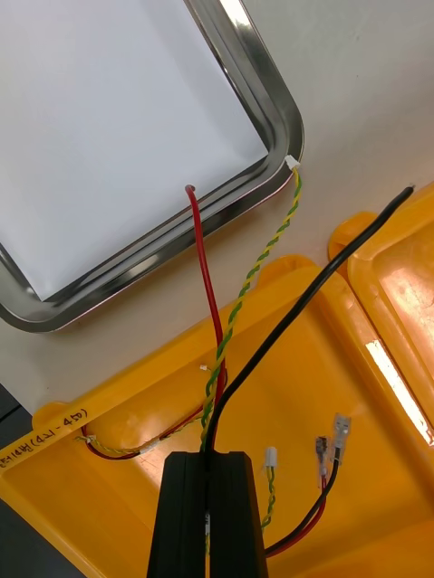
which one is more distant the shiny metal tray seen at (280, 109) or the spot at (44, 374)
That's the spot at (44, 374).
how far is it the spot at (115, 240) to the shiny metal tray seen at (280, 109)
About 148 millimetres, straight-line.
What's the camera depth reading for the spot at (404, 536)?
Close to 363 millimetres.
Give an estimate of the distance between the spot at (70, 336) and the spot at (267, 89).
I get 244 millimetres.
